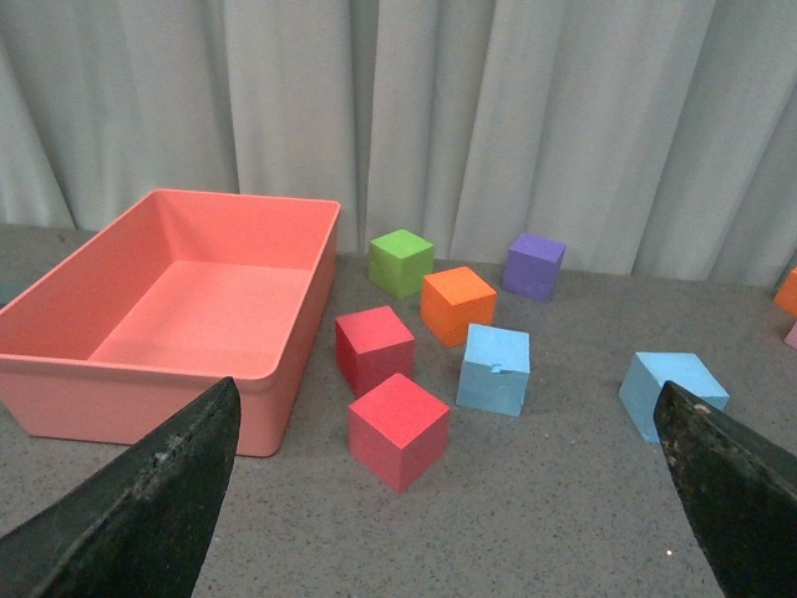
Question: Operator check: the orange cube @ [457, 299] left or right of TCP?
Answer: right

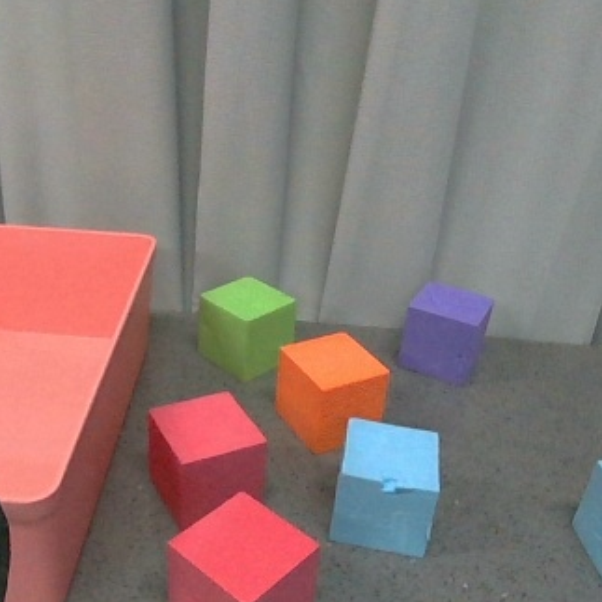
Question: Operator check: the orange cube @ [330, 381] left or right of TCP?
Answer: right

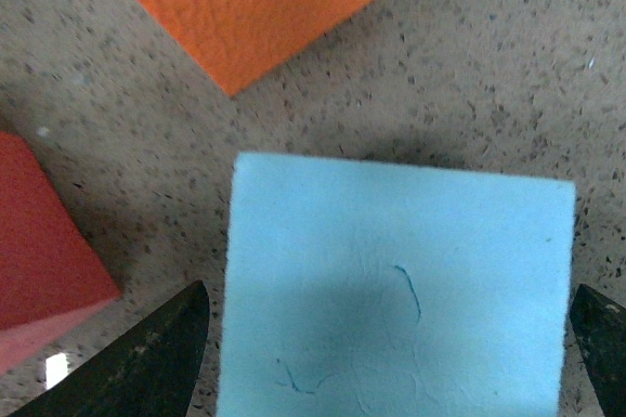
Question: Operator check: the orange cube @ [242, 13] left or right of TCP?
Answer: left

